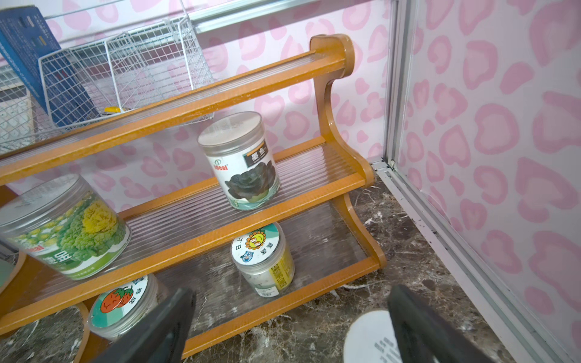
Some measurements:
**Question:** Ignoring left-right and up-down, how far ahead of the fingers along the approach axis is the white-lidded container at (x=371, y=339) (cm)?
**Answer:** Estimated 5.1 centimeters.

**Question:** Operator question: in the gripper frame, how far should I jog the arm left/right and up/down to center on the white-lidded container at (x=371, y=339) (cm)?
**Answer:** Shift 8.0 centimeters to the right and 12.9 centimeters down.

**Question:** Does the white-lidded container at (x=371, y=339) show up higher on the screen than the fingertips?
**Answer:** No.

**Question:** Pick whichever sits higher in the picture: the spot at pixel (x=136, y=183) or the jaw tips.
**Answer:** In the picture, the spot at pixel (x=136, y=183) appears higher than the jaw tips.

